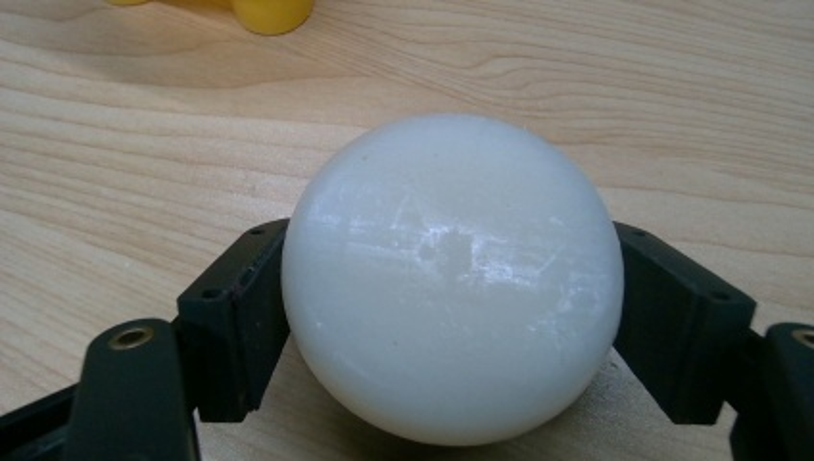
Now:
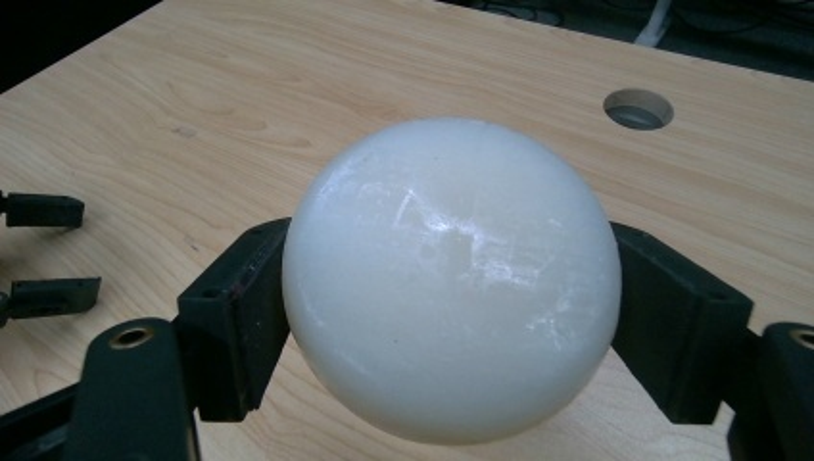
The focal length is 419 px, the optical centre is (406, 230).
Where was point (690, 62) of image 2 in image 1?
out of view
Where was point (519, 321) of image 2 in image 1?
moved
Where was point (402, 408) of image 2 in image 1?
moved
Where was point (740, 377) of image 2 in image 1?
on the gripper
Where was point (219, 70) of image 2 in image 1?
out of view
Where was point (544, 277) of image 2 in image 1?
moved
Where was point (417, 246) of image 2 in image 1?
moved
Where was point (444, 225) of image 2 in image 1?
moved
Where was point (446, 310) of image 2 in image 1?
moved
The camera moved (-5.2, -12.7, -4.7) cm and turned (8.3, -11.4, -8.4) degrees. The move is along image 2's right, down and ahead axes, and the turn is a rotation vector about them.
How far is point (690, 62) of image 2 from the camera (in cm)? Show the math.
In image 1: out of view, so can't triangulate
Depth ≈ 34.8 cm
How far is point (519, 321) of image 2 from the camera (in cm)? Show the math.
In image 1: it moved, so can't triangulate
Depth ≈ 6.9 cm
